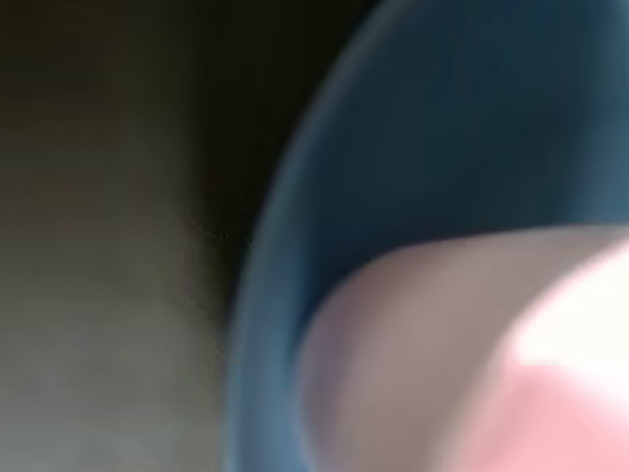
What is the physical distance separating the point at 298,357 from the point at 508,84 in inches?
2.74

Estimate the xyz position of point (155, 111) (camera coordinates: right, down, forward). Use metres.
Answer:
(-0.027, -0.022, 0.180)

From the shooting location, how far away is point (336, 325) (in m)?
0.16

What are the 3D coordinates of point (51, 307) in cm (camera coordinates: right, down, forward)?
(-4.5, 1.3, 17.7)

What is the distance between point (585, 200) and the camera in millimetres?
205

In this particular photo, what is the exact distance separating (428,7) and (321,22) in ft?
0.09

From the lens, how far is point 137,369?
0.596 ft

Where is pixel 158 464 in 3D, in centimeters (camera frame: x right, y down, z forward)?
(-2.9, 4.3, 18.4)

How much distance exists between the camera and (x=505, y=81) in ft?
0.63

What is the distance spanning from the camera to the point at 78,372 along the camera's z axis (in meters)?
0.18

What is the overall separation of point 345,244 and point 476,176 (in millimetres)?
33

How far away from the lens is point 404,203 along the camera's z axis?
189mm

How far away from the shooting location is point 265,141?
186mm

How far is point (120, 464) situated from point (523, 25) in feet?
0.37

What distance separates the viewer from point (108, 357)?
18.0 centimetres

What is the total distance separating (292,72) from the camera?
0.19 meters
